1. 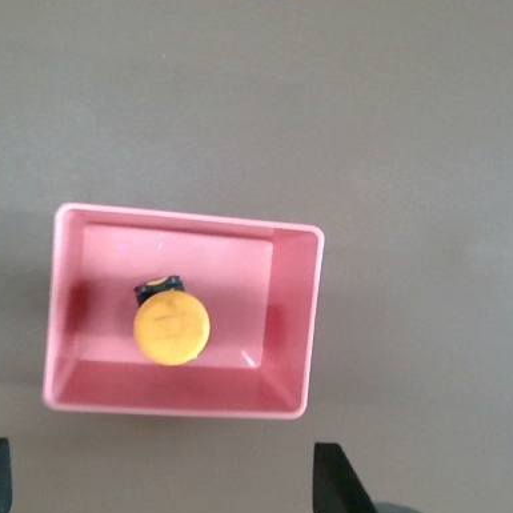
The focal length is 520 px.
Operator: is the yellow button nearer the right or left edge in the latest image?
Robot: Left.
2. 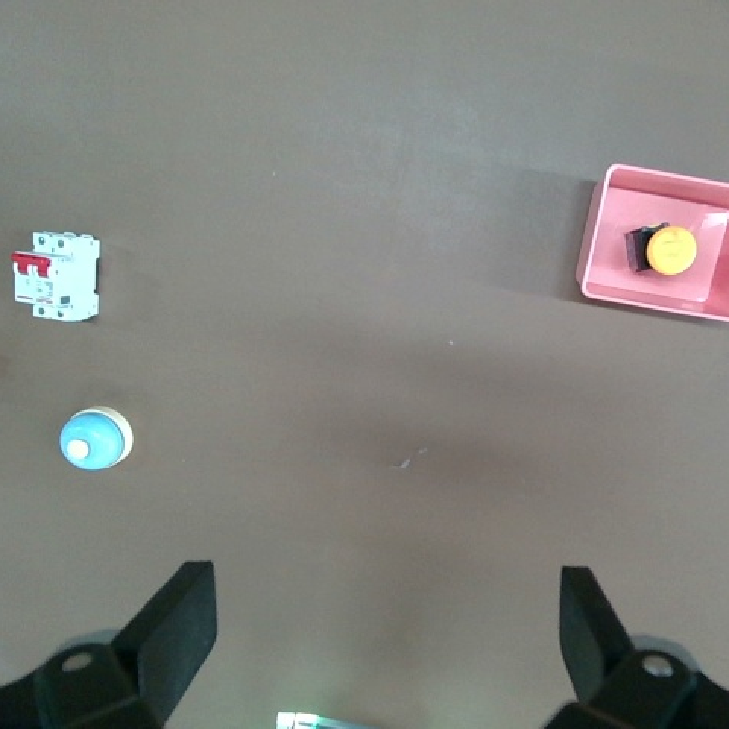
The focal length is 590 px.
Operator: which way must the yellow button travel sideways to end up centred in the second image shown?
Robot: Left.
